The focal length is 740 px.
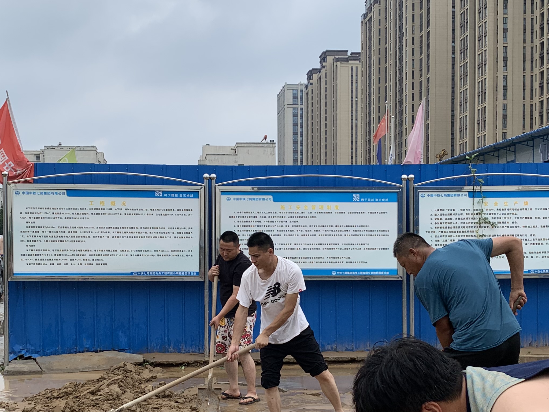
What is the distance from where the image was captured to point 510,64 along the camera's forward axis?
7847cm

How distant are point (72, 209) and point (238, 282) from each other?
2.74 m

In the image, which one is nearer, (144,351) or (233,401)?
(233,401)

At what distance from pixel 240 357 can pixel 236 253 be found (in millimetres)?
1064

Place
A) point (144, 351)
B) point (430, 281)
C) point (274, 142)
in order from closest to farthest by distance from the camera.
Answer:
point (430, 281), point (144, 351), point (274, 142)

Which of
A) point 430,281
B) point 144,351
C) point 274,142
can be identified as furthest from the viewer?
point 274,142

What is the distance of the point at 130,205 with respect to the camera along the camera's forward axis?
918cm

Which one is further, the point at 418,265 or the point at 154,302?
the point at 154,302

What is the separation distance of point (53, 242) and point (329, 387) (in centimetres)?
465

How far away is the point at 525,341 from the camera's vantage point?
9715 millimetres

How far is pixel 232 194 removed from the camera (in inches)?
369

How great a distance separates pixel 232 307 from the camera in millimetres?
7379

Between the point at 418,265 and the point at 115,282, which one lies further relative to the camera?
the point at 115,282

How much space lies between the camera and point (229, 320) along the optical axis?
7811 millimetres

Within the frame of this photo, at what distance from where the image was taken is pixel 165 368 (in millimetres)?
8885

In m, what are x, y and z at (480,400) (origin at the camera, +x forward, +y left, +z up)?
(1.71, -0.49, -0.46)

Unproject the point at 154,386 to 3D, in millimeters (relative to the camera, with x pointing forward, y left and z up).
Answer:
(7625, 1261, -1906)

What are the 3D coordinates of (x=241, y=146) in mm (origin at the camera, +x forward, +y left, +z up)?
(64702, 2896, 5070)

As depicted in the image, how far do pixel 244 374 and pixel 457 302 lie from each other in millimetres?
4668

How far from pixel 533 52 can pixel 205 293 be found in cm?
7620

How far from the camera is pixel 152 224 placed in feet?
30.2

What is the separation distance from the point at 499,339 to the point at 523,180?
19.5 ft

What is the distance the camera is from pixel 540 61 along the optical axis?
77.2 meters
